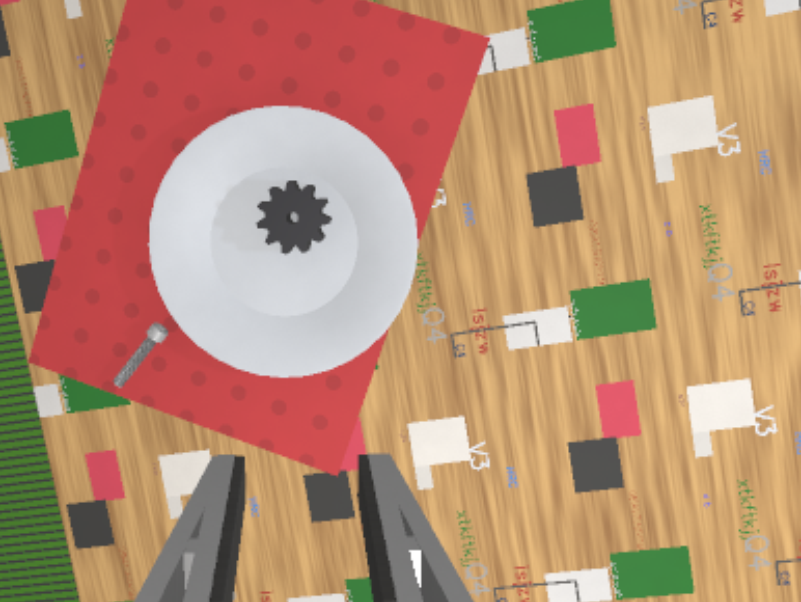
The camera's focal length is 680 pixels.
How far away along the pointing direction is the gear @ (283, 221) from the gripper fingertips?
0.29m.
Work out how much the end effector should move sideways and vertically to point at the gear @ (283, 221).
Left: 0.01m, up: 0.00m.
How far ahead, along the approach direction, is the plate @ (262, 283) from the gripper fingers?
0.31m.
